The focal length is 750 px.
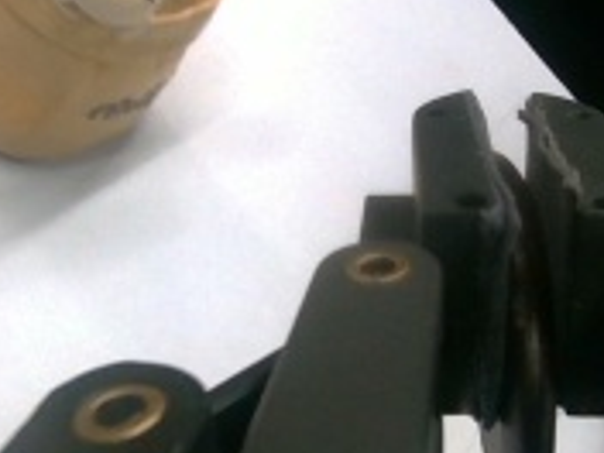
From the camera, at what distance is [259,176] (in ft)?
1.146

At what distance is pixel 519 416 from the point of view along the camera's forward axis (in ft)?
0.290

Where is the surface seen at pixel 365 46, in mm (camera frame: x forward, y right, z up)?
(445, 39, 107)

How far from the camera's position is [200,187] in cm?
32.9

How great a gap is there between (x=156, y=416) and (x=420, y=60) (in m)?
0.432

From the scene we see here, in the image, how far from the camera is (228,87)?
1.201 ft

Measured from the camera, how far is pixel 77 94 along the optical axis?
0.263 meters

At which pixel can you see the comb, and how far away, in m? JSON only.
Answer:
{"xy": [516, 451], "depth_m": 0.090}

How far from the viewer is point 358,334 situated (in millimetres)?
72

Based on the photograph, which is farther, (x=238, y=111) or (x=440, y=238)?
(x=238, y=111)

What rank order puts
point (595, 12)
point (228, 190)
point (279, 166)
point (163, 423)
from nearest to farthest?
point (163, 423) < point (228, 190) < point (279, 166) < point (595, 12)

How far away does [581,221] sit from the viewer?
0.081 meters

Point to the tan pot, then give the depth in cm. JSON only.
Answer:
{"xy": [66, 8], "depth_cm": 22.9}

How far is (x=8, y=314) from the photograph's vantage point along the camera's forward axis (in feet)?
0.861

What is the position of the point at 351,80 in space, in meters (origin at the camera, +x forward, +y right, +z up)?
(0.422, 0.029, 0.082)

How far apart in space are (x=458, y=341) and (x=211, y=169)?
257mm

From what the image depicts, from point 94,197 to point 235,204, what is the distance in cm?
5.9

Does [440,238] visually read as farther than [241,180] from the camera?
No

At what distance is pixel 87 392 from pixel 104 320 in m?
0.215
